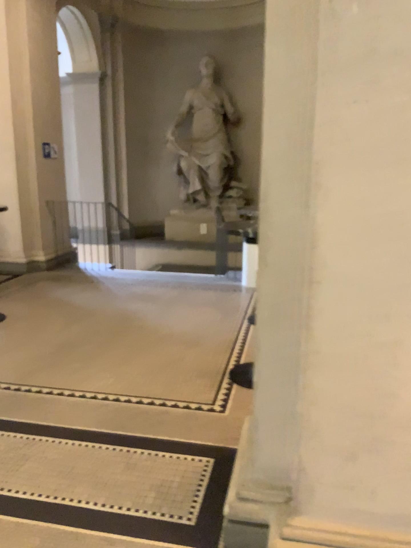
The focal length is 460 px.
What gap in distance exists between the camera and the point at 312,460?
158cm

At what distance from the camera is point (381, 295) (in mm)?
1416

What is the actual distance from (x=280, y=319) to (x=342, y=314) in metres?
0.28

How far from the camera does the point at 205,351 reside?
3.82 meters

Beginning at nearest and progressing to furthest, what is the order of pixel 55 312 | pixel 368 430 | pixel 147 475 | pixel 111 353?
pixel 368 430
pixel 147 475
pixel 111 353
pixel 55 312

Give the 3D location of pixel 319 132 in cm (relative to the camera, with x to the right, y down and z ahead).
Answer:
(33, -41, 135)

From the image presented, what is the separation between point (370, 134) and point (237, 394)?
6.94 ft

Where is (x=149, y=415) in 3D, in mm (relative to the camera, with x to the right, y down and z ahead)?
(-348, 879, 2838)

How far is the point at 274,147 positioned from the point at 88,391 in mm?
2261

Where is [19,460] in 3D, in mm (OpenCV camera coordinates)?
(-981, 985, 2418)

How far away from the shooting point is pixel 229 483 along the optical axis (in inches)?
78.3

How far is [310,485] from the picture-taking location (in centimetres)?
160

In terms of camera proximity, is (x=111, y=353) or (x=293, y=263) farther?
(x=111, y=353)

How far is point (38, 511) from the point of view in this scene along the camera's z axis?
81.3 inches

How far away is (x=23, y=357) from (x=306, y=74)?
10.2ft

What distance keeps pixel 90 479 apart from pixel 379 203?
6.08 ft

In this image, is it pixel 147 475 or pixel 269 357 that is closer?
pixel 269 357

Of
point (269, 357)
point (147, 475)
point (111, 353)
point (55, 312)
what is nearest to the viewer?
point (269, 357)

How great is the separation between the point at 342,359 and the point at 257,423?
489mm

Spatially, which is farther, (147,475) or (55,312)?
(55,312)

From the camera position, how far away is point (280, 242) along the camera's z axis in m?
1.62

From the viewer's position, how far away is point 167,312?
15.8ft

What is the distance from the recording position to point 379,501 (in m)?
1.57
